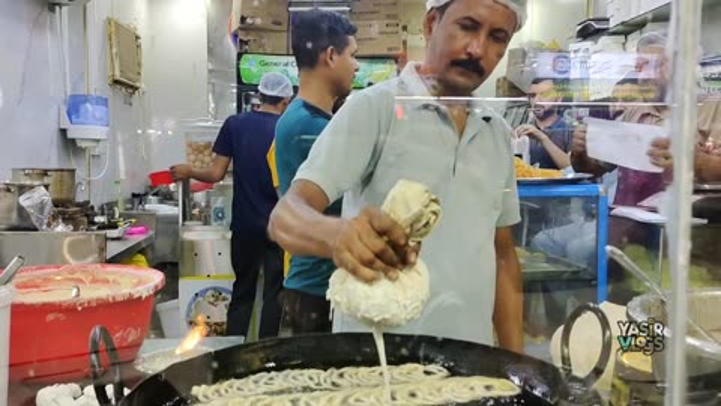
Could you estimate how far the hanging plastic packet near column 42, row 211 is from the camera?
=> around 3.28 m
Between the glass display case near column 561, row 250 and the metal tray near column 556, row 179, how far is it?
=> around 0.31 m
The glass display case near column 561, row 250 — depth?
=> around 3.41 m
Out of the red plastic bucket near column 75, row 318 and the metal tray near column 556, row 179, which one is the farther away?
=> the metal tray
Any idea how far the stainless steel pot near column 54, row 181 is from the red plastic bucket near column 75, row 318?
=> around 1.40 m
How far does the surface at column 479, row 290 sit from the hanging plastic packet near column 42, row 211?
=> around 1.64 m
